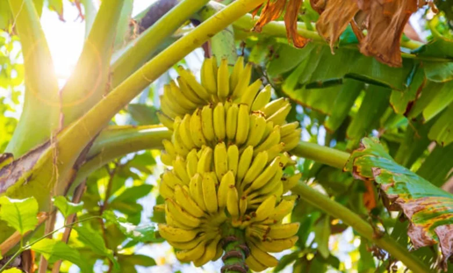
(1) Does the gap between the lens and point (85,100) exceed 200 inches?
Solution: No
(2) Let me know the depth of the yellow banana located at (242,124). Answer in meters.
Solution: 2.372 meters from the camera.
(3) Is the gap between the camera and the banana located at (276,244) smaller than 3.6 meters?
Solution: Yes
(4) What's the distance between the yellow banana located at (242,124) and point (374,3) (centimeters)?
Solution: Roughly 50.5 centimeters.
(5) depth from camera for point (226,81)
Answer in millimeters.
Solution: Looks like 2528 millimeters.
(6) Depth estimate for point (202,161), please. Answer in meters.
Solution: Its depth is about 2.270 meters.
